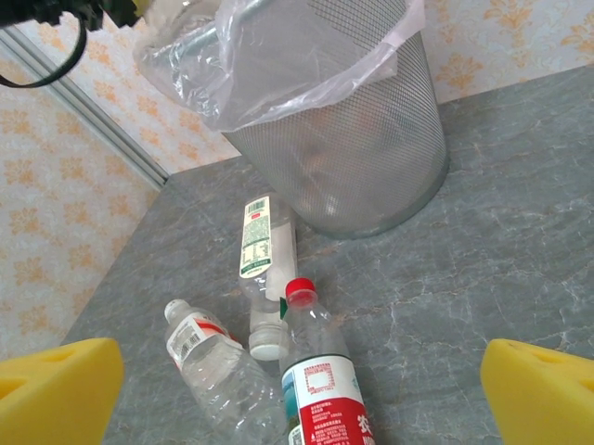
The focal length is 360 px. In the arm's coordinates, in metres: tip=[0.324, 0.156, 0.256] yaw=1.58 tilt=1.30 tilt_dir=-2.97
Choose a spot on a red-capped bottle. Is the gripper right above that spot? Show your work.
Red-capped bottle: at (316, 372)
Spot straight below the gripper: below the picture
Offset right in the picture ~ -0.091 m
Offset up in the picture ~ 0.083 m
Picture right, in the arm's axes = (cos(yaw), sin(yaw)) = (cos(1.58), sin(1.58)) = (-0.009, 1.000)
Picture up, in the arm's axes = (-sin(yaw), cos(yaw)) = (-1.000, -0.009)
Move = offset right * picture right + offset up * picture up = -0.091 * (-0.009, 1.000) + 0.083 * (-1.000, -0.009) = (-0.082, -0.092) m
New position = tip + move = (0.324, 0.156) + (-0.082, -0.092) = (0.242, 0.064) m
Distance to move = sqrt((-0.082)**2 + (-0.092)**2) = 0.123 m
Lined up (within 0.02 m)? 0.123 >= 0.02, so no
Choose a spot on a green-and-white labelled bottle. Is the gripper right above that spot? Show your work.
Green-and-white labelled bottle: at (264, 241)
Spot straight below the gripper: below the picture
Offset right in the picture ~ -0.148 m
Offset up in the picture ~ 0.244 m
Picture right, in the arm's axes = (cos(yaw), sin(yaw)) = (cos(1.58), sin(1.58)) = (-0.009, 1.000)
Picture up, in the arm's axes = (-sin(yaw), cos(yaw)) = (-1.000, -0.009)
Move = offset right * picture right + offset up * picture up = -0.148 * (-0.009, 1.000) + 0.244 * (-1.000, -0.009) = (-0.243, -0.150) m
New position = tip + move = (0.324, 0.156) + (-0.243, -0.150) = (0.081, 0.006) m
Distance to move = sqrt((-0.243)**2 + (-0.150)**2) = 0.286 m
Lined up (within 0.02 m)? 0.286 >= 0.02, so no
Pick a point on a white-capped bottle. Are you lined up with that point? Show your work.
White-capped bottle: at (209, 356)
Spot straight below the gripper: below the picture
Offset right in the picture ~ -0.210 m
Offset up in the picture ~ 0.123 m
Picture right, in the arm's axes = (cos(yaw), sin(yaw)) = (cos(1.58), sin(1.58)) = (-0.009, 1.000)
Picture up, in the arm's axes = (-sin(yaw), cos(yaw)) = (-1.000, -0.009)
Move = offset right * picture right + offset up * picture up = -0.210 * (-0.009, 1.000) + 0.123 * (-1.000, -0.009) = (-0.121, -0.211) m
New position = tip + move = (0.324, 0.156) + (-0.121, -0.211) = (0.203, -0.055) m
Distance to move = sqrt((-0.121)**2 + (-0.211)**2) = 0.243 m
Lined up (within 0.02 m)? 0.243 >= 0.02, so no
